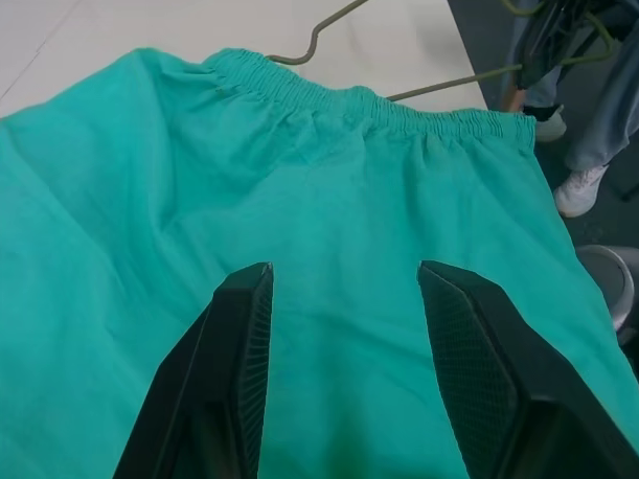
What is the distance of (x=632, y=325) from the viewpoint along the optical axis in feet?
1.021

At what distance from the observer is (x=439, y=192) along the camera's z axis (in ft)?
0.749

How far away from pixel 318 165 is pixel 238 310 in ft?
0.565

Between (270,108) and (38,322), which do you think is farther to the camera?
(270,108)

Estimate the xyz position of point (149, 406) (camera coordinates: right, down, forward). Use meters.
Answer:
(-0.026, 0.026, 0.062)

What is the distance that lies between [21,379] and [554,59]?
14.48 inches

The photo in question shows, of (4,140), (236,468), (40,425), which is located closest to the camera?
(236,468)

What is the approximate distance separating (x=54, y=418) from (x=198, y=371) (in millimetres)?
145

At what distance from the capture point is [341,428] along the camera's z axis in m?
0.167

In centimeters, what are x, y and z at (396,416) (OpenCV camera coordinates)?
(3.2, 7.4, 17.1)

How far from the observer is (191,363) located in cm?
6.6

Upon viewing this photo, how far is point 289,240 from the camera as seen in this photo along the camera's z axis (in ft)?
0.693

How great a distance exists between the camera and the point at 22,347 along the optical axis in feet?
0.588

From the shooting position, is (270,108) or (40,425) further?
(270,108)

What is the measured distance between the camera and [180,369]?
66 mm

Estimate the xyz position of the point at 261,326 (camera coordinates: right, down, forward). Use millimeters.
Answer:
(-11, 17, 82)

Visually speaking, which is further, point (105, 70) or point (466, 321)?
point (105, 70)

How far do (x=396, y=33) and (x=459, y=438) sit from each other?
1.259ft

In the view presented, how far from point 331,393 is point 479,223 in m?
0.115

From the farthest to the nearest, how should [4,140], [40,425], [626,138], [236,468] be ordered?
[626,138] → [4,140] → [40,425] → [236,468]

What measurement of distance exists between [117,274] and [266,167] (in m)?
0.100

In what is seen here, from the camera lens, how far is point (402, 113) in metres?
0.274

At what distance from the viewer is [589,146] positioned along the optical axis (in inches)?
43.03
